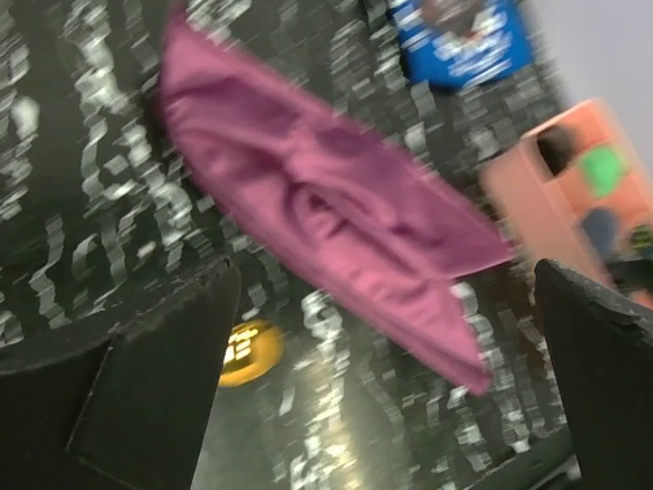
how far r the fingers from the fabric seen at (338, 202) 32.9 cm
